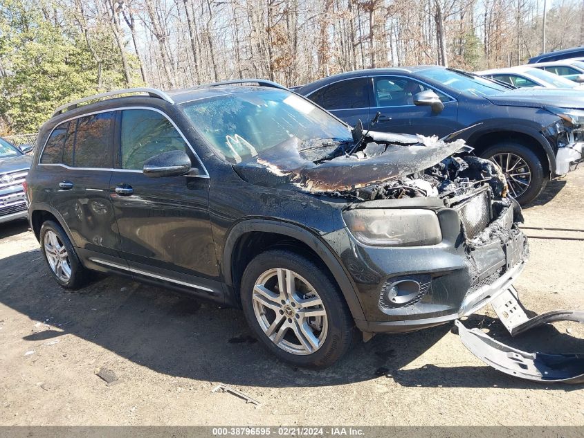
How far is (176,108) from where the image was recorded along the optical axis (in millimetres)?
3652

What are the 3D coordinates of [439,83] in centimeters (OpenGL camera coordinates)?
(205, 189, -658)

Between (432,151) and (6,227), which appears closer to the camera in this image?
(432,151)

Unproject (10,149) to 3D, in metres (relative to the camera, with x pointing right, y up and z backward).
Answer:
(-5.73, 1.42, -9.61)

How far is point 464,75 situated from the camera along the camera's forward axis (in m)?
7.22

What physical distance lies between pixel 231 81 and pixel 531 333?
132 inches

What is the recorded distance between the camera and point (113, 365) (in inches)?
142

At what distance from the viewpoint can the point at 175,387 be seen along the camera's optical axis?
319cm

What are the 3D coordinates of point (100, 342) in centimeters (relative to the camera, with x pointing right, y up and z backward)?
(-162, -105, -399)

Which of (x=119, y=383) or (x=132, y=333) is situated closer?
(x=119, y=383)

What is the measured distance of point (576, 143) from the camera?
5.80m

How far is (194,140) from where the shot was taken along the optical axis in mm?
3482

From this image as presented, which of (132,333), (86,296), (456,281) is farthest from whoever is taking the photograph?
(86,296)

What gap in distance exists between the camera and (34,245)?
7384mm

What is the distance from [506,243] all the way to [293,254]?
4.60 feet

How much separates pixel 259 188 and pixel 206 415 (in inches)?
56.7

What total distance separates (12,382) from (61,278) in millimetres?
1820

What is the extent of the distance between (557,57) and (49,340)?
19650 mm

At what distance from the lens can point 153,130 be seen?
150 inches

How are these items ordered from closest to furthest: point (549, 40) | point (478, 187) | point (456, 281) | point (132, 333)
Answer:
point (456, 281)
point (478, 187)
point (132, 333)
point (549, 40)

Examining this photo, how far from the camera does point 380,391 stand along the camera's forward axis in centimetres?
286

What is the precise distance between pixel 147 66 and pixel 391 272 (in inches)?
1753

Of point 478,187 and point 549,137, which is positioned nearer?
point 478,187
